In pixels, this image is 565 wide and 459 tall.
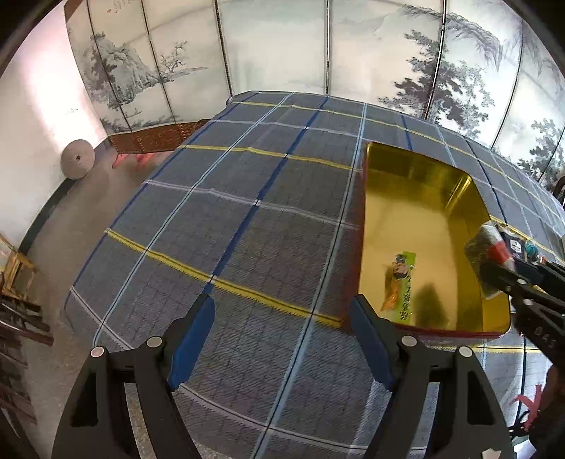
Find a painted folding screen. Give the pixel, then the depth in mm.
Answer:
[283, 53], 712 mm

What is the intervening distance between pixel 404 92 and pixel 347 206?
2.886 feet

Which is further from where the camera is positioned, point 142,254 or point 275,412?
point 142,254

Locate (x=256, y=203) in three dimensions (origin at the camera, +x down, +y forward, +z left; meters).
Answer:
(-0.044, 0.258, 0.030)

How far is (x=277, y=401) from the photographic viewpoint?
0.452 ft

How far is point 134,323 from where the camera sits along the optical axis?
17.5cm

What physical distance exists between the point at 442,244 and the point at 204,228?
11.24 inches

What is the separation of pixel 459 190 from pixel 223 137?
414 mm

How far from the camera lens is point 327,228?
23.2cm

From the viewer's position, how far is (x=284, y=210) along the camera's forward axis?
0.249m

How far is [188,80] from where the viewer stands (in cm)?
88.6

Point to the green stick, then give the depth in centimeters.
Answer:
(405,286), 16.9 centimeters

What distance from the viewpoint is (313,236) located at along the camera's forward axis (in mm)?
227

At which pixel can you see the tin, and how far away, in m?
(406, 226), 0.229 m

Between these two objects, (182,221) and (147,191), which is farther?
(147,191)

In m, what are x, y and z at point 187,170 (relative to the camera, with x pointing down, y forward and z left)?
(-0.111, 0.311, 0.149)

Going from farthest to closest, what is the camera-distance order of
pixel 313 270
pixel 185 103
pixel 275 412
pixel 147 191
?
pixel 185 103 → pixel 147 191 → pixel 313 270 → pixel 275 412

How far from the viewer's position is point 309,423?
12.5 cm

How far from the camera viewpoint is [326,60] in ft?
2.310

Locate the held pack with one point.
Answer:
[482,244]

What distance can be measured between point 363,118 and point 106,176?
220.1 centimetres
